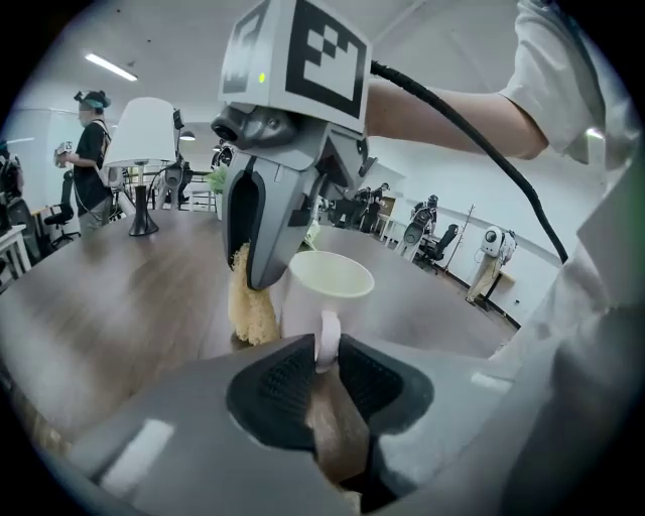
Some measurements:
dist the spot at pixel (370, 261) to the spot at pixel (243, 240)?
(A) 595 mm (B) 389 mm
B
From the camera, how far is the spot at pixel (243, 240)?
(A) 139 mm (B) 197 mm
A
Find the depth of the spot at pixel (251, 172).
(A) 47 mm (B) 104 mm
B
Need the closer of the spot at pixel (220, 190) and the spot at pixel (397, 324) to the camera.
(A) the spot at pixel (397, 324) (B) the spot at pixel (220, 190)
A
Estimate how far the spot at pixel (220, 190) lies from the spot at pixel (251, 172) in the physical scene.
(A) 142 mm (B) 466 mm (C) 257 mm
B
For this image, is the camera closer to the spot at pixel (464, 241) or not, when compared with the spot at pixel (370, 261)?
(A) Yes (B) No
B
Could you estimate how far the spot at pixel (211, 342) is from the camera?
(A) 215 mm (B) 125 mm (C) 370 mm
B
